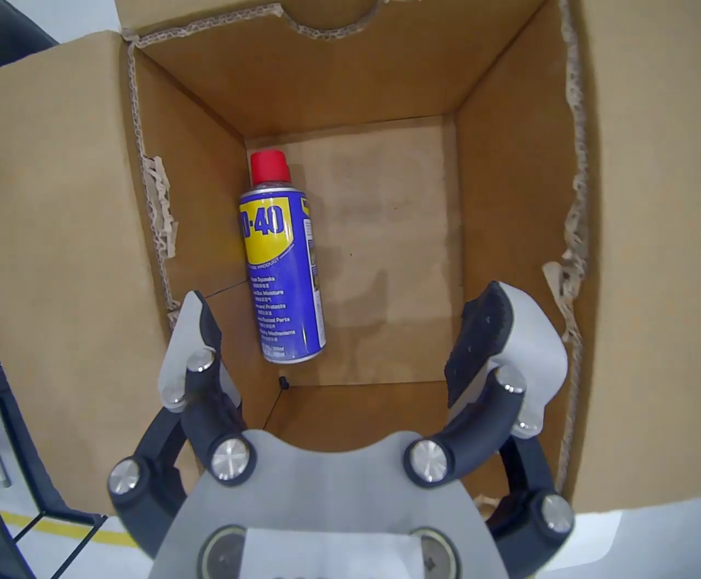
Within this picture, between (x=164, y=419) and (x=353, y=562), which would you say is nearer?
(x=353, y=562)

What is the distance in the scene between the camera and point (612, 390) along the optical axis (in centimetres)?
12.7

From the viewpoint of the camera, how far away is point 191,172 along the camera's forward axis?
0.18m

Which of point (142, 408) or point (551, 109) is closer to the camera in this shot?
point (551, 109)

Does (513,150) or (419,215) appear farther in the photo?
(419,215)

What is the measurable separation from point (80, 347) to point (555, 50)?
30.6 cm

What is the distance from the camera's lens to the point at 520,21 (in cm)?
12.8

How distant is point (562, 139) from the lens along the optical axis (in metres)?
0.12

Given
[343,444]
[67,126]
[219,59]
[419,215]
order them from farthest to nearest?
1. [419,215]
2. [343,444]
3. [219,59]
4. [67,126]

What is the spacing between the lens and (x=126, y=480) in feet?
0.21

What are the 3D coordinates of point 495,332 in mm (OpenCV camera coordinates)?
(49, 16, 81)

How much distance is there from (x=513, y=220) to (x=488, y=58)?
0.11m

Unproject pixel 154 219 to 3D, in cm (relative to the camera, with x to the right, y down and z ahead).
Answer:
(-10.6, -3.7, 14.5)

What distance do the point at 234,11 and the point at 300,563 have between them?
0.682 ft

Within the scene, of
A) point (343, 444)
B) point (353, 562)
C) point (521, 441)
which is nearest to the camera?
point (353, 562)

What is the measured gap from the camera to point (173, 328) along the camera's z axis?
15.3 centimetres

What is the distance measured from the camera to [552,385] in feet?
0.24

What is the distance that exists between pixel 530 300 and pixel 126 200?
0.631 ft

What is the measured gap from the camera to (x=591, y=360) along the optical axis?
0.13 meters

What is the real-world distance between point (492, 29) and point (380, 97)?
0.304 feet

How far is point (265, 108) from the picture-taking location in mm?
214

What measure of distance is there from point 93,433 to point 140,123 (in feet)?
0.63

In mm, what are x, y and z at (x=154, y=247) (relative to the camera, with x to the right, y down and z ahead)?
(-106, -21, 146)
